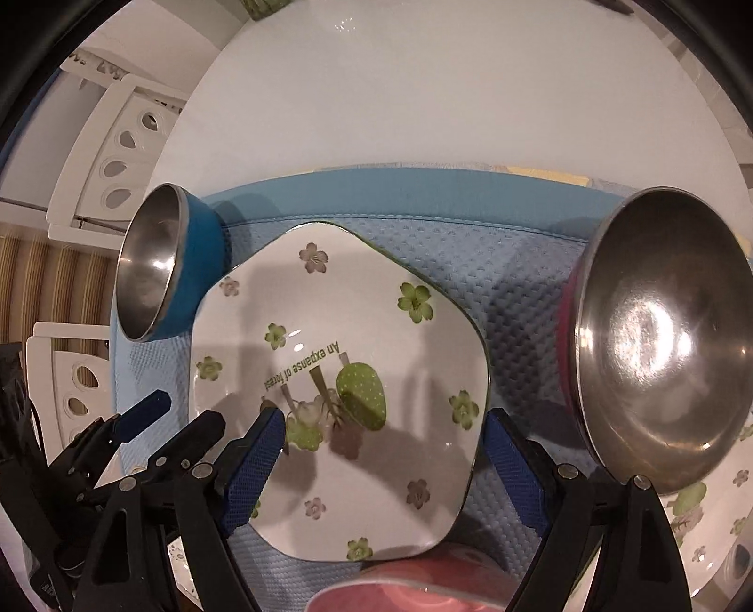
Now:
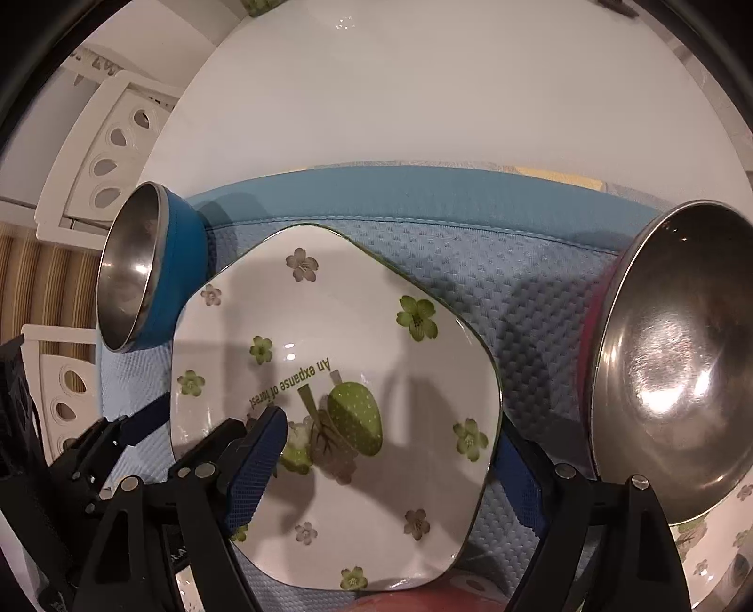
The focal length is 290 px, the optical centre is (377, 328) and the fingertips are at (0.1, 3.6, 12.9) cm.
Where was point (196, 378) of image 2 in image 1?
[214, 364]
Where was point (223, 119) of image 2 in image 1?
[233, 123]
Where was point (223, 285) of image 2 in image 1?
[241, 277]
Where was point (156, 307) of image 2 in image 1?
[176, 299]
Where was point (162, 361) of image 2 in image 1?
[179, 350]
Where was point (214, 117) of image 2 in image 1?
[223, 121]
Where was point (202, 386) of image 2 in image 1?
[219, 371]
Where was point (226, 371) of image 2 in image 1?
[242, 357]
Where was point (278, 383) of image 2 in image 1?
[291, 366]
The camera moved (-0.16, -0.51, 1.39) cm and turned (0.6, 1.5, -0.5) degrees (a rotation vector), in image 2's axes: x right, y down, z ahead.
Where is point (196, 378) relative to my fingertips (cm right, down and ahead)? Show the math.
Match in image 1: (214, 364)
Lens distortion: too large to triangulate
Estimated depth: about 12.9 cm
Right of the camera: about -9.5 cm
Down from the camera: about 2.6 cm
From the fingertips = (right, down, depth) - fingertips = (-9.5, 2.6, 12.9) - (0.1, 3.6, 12.9) = (-9.6, -1.0, 0.0) cm
Is that point where the fingertips would close? no
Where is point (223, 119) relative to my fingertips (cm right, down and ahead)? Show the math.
Match in image 1: (233, 123)
Lens distortion: too large to triangulate
Estimated depth: about 16.3 cm
Right of the camera: about -12.4 cm
Down from the camera: about -16.9 cm
From the fingertips = (right, down, depth) - fingertips = (-12.4, -16.9, 16.3) - (0.1, 3.6, 12.9) = (-12.5, -20.5, 3.4) cm
Is that point where the fingertips would close? no
